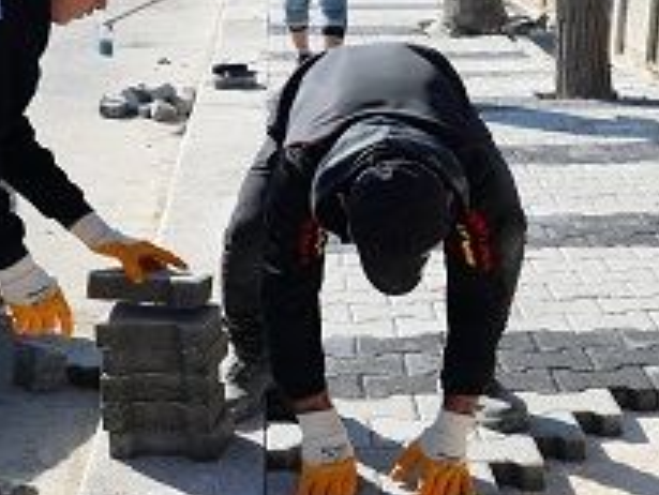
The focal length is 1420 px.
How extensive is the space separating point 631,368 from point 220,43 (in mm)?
9516

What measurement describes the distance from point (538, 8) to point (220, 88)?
24.1 feet

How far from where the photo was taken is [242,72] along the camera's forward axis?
34.1 ft

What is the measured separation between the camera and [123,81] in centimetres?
1194

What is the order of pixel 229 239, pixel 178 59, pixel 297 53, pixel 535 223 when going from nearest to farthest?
pixel 229 239 < pixel 535 223 < pixel 297 53 < pixel 178 59

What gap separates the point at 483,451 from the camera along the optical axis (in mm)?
4041

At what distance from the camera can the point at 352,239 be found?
9.83 ft

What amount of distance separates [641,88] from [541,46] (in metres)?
2.59

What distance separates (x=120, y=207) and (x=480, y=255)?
177 inches

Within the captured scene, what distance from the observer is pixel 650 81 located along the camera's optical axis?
437 inches

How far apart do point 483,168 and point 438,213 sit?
52 centimetres

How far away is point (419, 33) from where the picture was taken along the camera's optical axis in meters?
14.0

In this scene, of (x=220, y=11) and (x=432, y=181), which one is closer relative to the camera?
(x=432, y=181)

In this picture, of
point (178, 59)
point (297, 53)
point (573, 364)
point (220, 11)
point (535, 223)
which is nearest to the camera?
point (573, 364)

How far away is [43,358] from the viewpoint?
16.0 feet

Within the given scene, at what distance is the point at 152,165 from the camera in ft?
28.5

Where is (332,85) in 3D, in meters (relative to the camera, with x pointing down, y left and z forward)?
(-0.41, -0.01, 3.55)

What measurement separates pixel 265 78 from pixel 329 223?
7709 millimetres

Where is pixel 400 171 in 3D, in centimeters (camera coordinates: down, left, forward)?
(-16, -14, 291)

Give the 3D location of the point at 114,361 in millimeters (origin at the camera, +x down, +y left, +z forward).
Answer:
(309, 584, 3870)

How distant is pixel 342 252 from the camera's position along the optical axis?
6143 millimetres

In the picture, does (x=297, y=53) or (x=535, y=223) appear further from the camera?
(x=297, y=53)

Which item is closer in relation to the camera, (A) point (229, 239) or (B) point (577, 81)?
(A) point (229, 239)
